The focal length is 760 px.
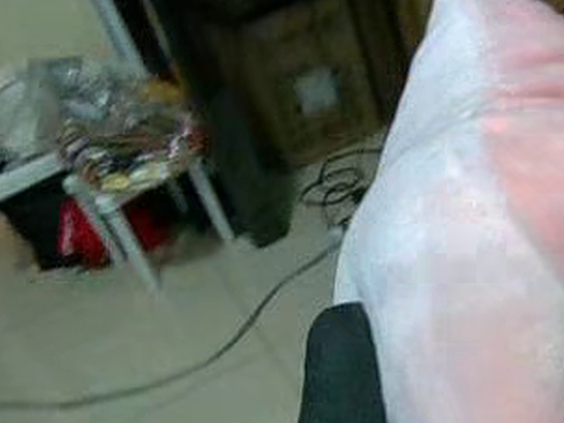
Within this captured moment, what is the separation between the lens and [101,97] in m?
1.560

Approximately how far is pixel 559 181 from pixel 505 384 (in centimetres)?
2.2

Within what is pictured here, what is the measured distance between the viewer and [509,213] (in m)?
0.063

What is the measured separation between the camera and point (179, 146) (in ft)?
5.293

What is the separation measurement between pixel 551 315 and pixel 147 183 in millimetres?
1575

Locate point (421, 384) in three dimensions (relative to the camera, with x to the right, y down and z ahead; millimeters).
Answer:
(11, 14, 59)

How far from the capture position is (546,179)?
6.7 cm

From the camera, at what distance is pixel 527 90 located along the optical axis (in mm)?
101

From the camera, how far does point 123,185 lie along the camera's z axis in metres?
1.619

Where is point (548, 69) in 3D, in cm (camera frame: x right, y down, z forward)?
(4.1, -2.2, 11.5)

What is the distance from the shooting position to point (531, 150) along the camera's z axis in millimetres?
72

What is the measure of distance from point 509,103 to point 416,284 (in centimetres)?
3.7

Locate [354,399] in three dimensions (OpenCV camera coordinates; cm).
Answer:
(0.6, 1.7, 6.5)

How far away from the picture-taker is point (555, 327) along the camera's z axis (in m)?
0.057

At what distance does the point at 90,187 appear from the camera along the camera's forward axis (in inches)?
65.49
